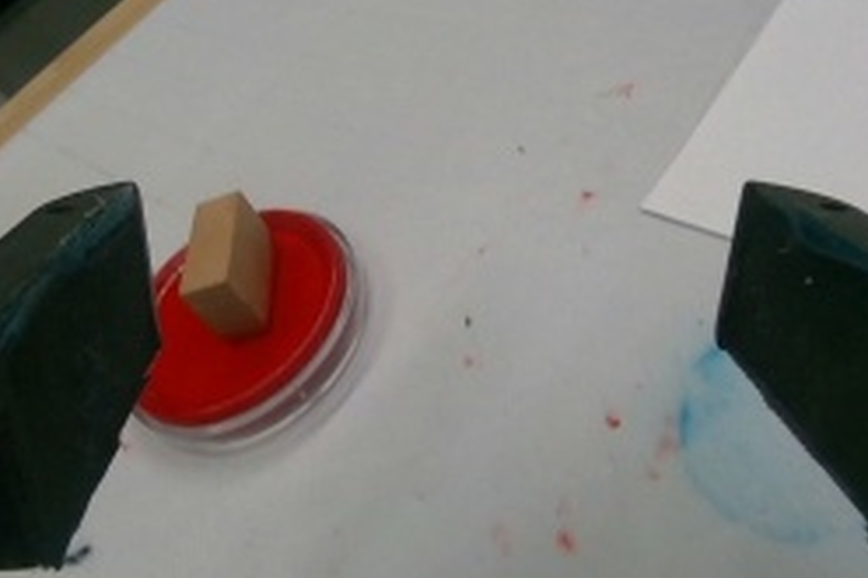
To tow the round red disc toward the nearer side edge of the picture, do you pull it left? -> yes
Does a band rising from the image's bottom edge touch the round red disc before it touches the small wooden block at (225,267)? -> yes
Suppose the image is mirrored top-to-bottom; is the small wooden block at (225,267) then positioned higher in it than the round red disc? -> no
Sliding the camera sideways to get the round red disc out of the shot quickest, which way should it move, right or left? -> right
